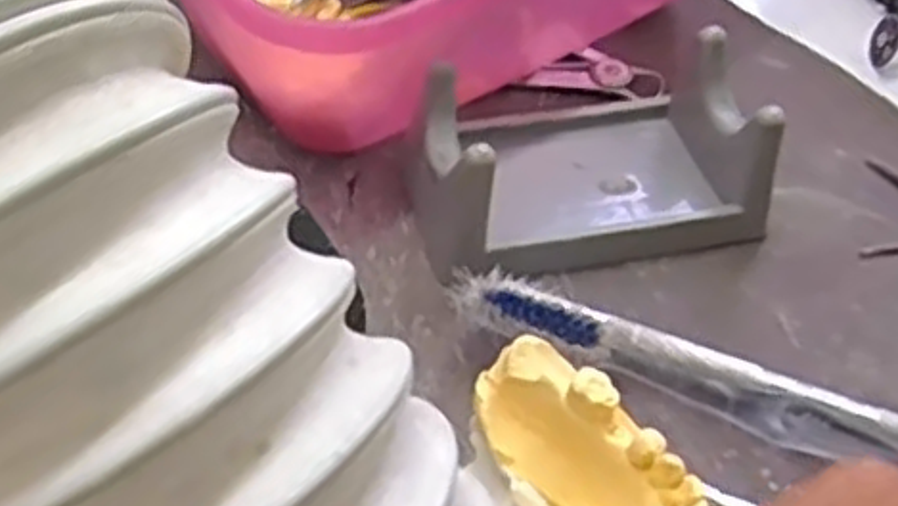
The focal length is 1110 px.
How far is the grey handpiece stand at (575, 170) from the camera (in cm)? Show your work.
Endpoints: (409, 181), (786, 124)
True size: about 10.7 cm
Size in pixels = sqrt((786 - 409)^2 + (181 - 124)^2) = 381 px
Distance from the camera = focal length * true size / size in pixels = 1110 * 10.7 / 381 = 31.2 cm
